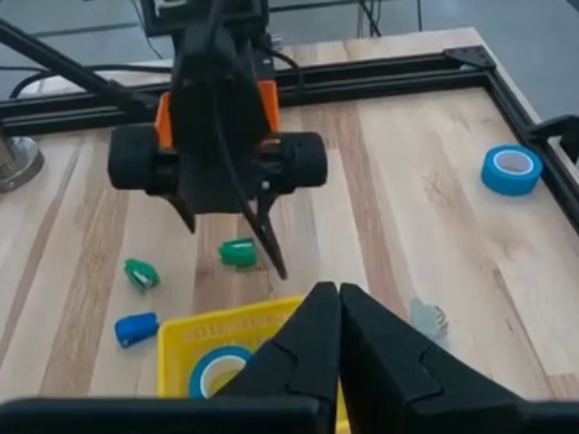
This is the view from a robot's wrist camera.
Estimate how far from the lens the point at (551, 113) is. Answer in m.

1.99 metres.

Need to know the nearer one: the point at (356, 3) or the point at (40, 183).

The point at (40, 183).

Quick one: depth of the point at (448, 27) (m)?

2.59 metres.

From the camera's point of view, is the point at (126, 34) more than 7 metres away?

No.

Quick one: depth of the point at (104, 231) (m)?

0.55 metres.

Can you tell how far the point at (301, 208) is from the camera (m)?

0.55 metres.

